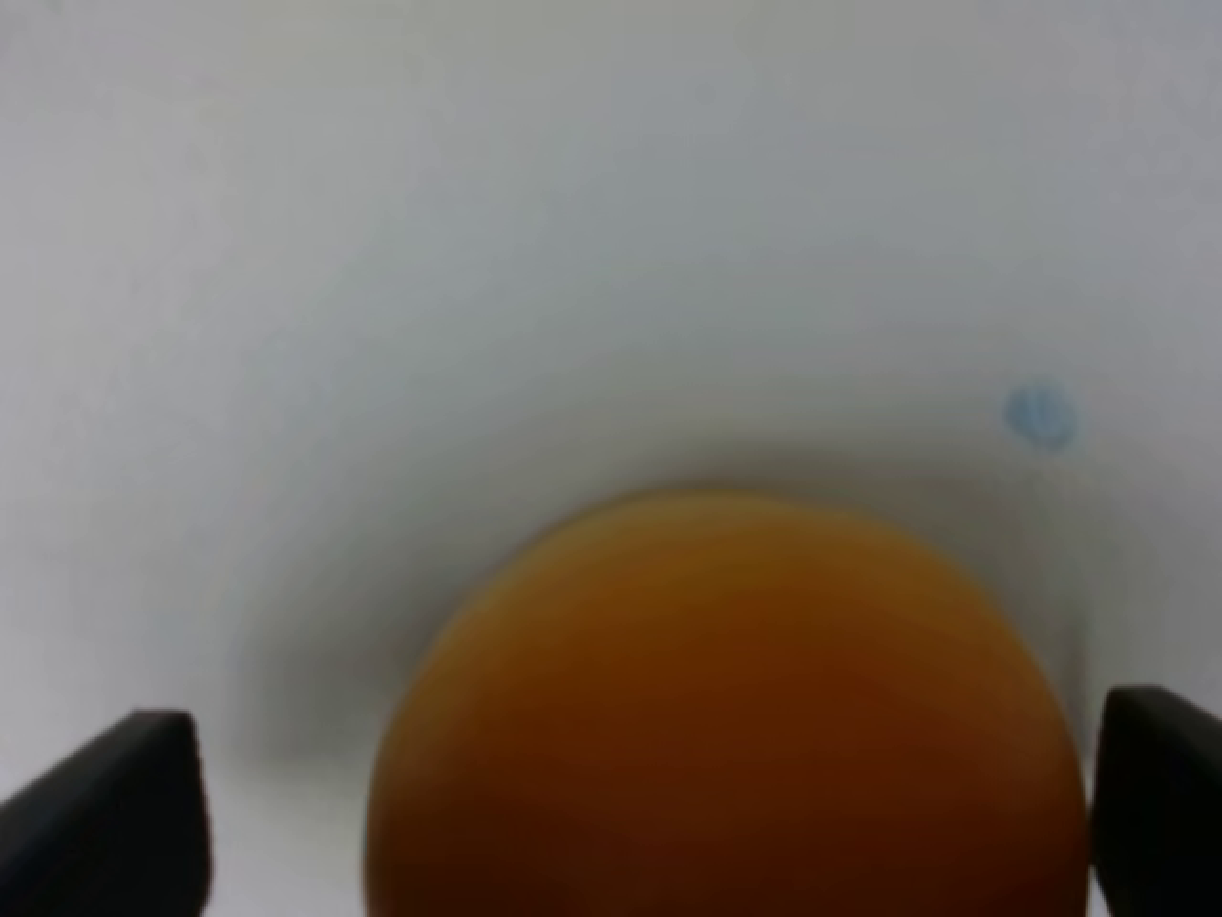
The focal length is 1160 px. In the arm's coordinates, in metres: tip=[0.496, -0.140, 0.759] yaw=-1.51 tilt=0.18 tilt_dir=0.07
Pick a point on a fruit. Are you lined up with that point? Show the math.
Fruit: at (728, 707)
Going straight down, the gripper lands at: (639, 750)
Gap right in the image ~ 0.008 m
Gap up in the image ~ 0.010 m
Image right, in the arm's axes = (cos(yaw), sin(yaw)) = (cos(-1.51), sin(-1.51)) = (0.061, -0.998)
Image up, in the arm's axes = (-sin(yaw), cos(yaw)) = (0.998, 0.061)
Move = gap right * image right + gap up * image up = 0.008 * (0.061, -0.998) + 0.010 * (0.998, 0.061) = (0.010, -0.007) m
Target = tip + move = (0.496, -0.140) + (0.010, -0.007) = (0.506, -0.147) m
Length of the move = sqrt(0.010**2 + (-0.007)**2) = 0.012 m
Lined up (within 0.02 m)? 0.012 < 0.02, so yes
